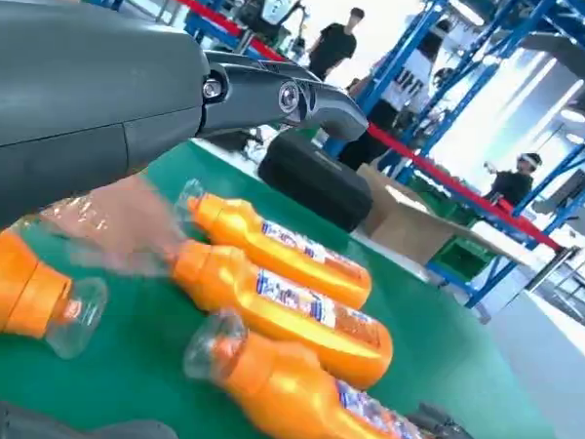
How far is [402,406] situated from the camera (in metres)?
0.526

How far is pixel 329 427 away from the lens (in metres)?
0.315

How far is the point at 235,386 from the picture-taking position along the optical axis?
322mm

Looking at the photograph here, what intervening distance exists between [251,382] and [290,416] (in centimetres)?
3.8

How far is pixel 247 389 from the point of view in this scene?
12.63 inches

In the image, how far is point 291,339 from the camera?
0.425 m

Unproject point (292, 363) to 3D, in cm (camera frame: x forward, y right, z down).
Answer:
(33.2, -0.1, 11.5)

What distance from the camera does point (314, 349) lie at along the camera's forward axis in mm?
428

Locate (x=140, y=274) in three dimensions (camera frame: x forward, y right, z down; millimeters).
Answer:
(432, -162, 59)

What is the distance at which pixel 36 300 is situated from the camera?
0.929ft

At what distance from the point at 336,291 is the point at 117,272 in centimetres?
28.3

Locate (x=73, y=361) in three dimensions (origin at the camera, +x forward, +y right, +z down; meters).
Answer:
(0.316, -0.174, 0.113)

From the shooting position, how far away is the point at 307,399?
1.042 feet

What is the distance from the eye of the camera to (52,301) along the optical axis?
28.8 cm

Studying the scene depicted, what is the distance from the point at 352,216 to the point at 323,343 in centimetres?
49.8
